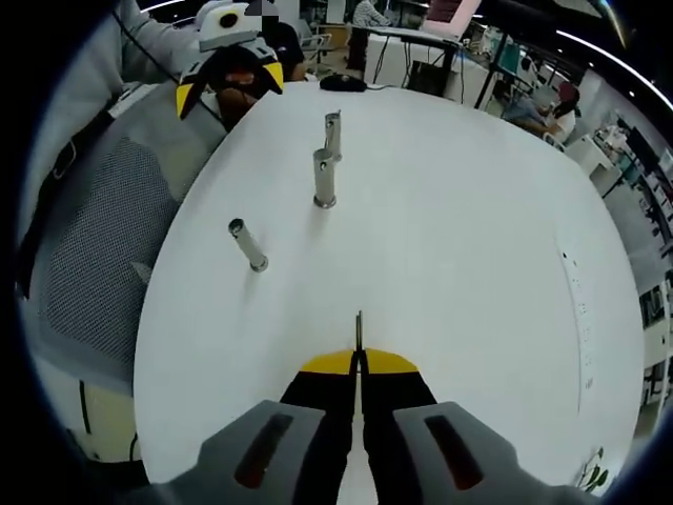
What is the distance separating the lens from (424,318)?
0.19 meters

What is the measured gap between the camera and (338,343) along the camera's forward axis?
17.2 centimetres

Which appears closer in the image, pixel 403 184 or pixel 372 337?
pixel 372 337

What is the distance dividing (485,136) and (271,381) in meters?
0.57

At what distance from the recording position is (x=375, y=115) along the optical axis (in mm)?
359

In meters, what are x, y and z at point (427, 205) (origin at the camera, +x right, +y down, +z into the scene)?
(0.092, -0.057, 0.252)

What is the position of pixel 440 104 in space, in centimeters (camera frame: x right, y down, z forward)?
(22.5, -37.4, 43.4)

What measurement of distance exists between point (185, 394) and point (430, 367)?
0.743ft

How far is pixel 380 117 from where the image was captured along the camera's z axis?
35.6cm

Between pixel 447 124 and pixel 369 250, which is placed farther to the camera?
pixel 447 124

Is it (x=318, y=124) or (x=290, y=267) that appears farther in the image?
(x=318, y=124)

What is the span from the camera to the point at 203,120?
267mm

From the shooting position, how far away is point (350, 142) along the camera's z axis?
30.4 cm

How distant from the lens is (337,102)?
0.38 metres

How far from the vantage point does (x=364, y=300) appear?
192 millimetres

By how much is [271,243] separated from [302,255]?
3.5cm

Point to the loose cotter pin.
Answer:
(359,329)

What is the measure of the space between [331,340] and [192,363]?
0.14 meters
